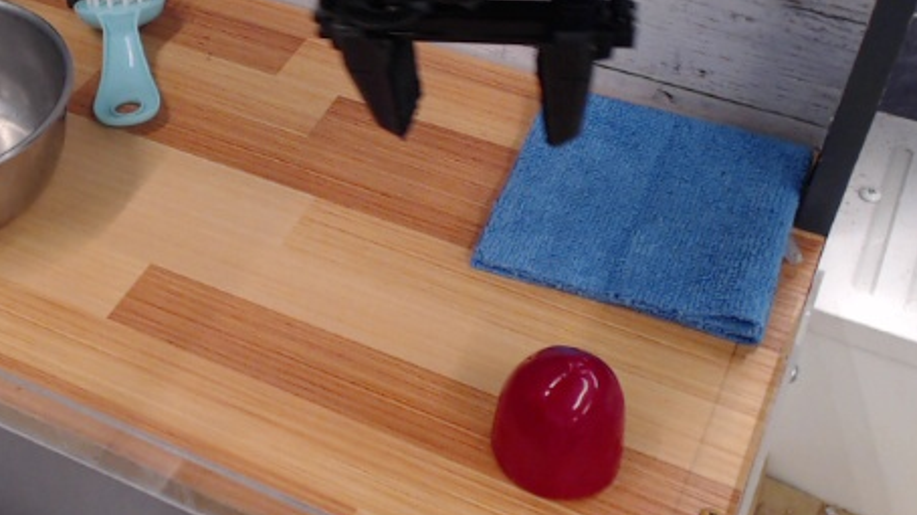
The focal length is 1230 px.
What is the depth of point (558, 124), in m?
0.398
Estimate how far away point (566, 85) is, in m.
0.382
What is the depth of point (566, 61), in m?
0.374
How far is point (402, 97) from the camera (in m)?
0.423
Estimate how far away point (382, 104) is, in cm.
41.6
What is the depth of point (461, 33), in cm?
39.1
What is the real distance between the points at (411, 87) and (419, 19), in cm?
4.3
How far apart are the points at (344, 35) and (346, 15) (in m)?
0.006
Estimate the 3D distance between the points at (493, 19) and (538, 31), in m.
0.014
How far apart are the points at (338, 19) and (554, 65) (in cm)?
7.0
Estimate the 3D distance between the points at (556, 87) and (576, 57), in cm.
1.5
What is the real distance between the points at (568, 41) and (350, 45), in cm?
7.1
